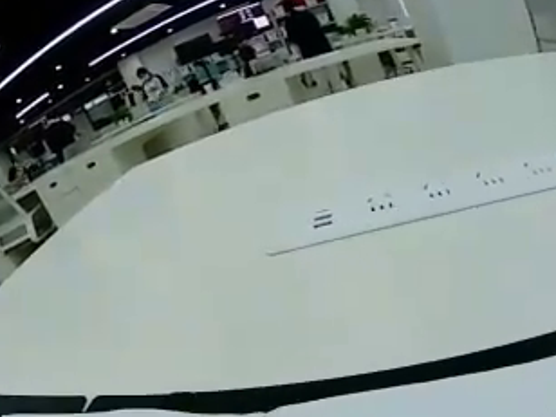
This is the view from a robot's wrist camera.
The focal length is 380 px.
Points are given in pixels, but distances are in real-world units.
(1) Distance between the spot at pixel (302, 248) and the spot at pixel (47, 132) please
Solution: 5075 millimeters
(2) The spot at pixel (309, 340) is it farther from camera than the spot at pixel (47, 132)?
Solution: no
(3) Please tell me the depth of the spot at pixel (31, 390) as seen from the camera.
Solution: 188 millimeters
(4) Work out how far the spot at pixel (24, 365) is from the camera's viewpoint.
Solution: 221 millimeters
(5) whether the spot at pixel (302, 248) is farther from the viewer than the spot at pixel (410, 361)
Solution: yes
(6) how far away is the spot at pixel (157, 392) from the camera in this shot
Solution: 159 millimeters
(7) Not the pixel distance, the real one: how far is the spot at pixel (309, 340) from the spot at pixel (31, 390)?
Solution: 184 millimeters
